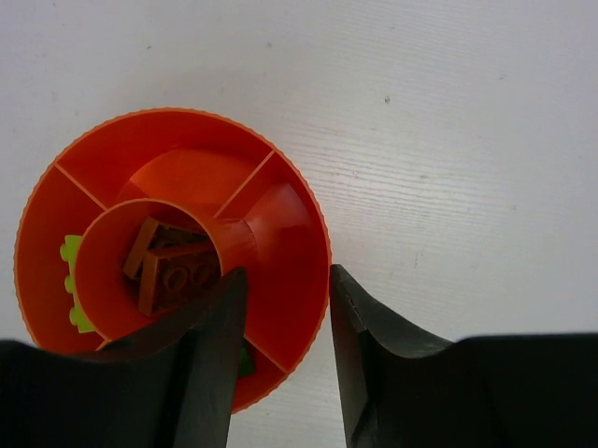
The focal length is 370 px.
Point [211, 81] has a depth from the camera of twenty-six centimetres.
The distance from the camera to point [440, 229] is twenty-six centimetres.
From the lens, point [301, 64] is about twenty-six centimetres away.
The distance between the camera and point [292, 217] comes out to twenty-three centimetres.
The distance between the camera and point [559, 260] comes out to twenty-six centimetres.
